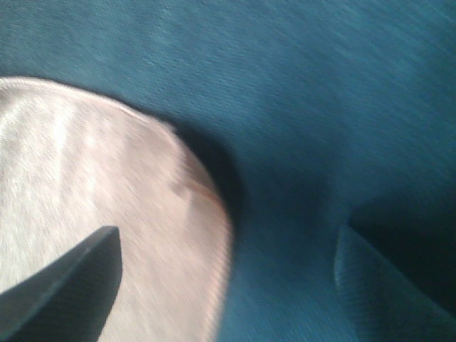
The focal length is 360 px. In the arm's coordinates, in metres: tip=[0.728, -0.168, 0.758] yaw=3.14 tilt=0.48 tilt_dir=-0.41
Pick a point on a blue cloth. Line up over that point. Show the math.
Blue cloth: pixel (315, 106)
Spot straight below the gripper: (246, 234)
Offset right in the picture ≈ 0.023 m
Offset up in the picture ≈ 0.048 m
Picture right, in the arm's axes = (cos(yaw), sin(yaw)) = (cos(3.14), sin(3.14)) = (-1.000, 0.002)
Picture up, in the arm's axes = (-sin(yaw), cos(yaw)) = (-0.002, -1.000)
Move = offset right × picture right + offset up × picture up = 0.023 × (-1.000, 0.002) + 0.048 × (-0.002, -1.000) = (-0.023, -0.048) m
Target = tip + move = (0.728, -0.168) + (-0.023, -0.048) = (0.705, -0.216) m
Length of the move = √((-0.023)² + (-0.048)²) = 0.053 m
Lined up before moving (within 0.02 m)? 0.053 ≥ 0.02, so no
